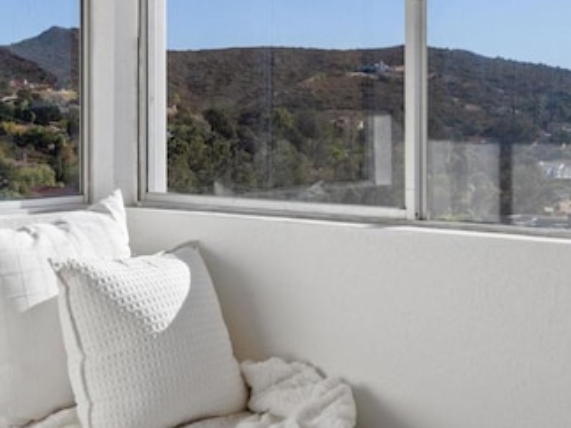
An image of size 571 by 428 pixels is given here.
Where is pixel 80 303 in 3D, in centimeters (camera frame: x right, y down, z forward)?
(-46, 20, 219)

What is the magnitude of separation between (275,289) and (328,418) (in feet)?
1.38

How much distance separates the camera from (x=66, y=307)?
7.23 feet

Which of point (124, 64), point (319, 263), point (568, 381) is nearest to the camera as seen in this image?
point (568, 381)

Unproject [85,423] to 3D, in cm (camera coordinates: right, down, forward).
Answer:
(-45, 47, 218)

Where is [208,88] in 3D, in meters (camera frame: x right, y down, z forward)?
(-0.22, -0.35, 2.80)

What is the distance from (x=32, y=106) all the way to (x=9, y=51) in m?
0.16

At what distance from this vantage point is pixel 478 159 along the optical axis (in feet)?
7.42

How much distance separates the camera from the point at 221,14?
9.00 feet

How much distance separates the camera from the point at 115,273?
2.25 m

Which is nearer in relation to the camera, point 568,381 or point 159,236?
point 568,381

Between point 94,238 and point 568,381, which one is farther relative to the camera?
point 94,238

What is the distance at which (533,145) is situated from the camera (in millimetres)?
2186

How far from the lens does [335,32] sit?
2505mm

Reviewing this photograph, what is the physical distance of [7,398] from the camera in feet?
7.38

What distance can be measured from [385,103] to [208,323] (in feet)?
2.24

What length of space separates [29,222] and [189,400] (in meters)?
0.70

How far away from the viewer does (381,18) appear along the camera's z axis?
7.91ft

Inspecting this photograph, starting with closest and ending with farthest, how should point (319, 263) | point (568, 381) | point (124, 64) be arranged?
point (568, 381), point (319, 263), point (124, 64)

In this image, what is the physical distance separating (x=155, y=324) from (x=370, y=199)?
0.62 meters

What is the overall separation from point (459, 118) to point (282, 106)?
0.54 meters

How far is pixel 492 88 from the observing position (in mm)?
2236
